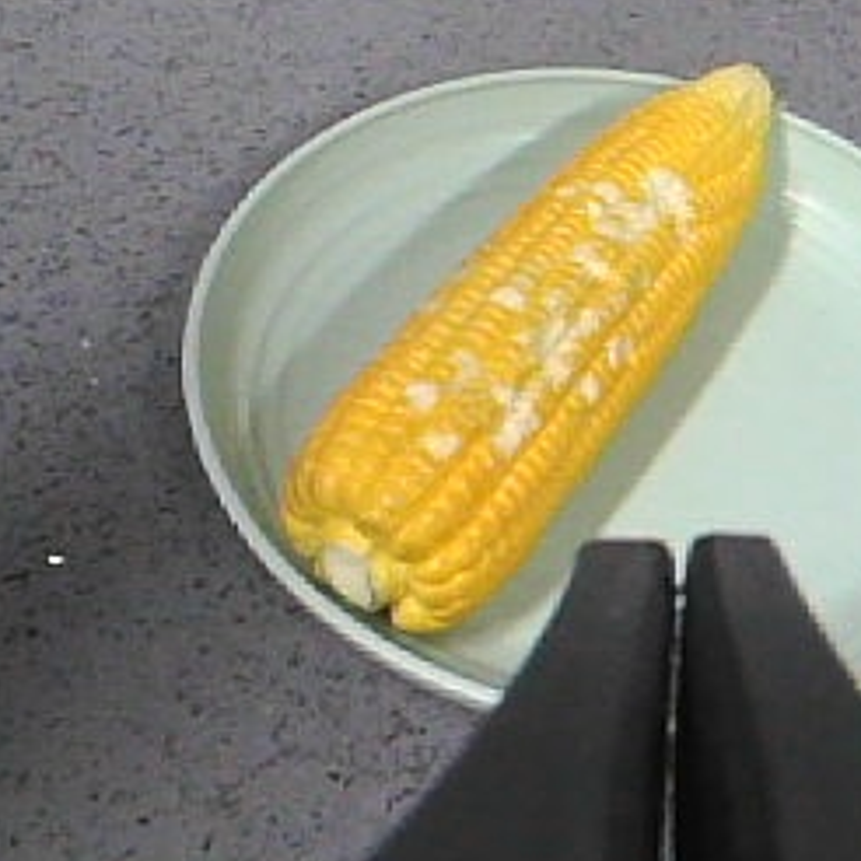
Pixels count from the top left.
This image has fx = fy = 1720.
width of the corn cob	5 centimeters
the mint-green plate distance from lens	42 centimeters
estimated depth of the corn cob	33 centimeters
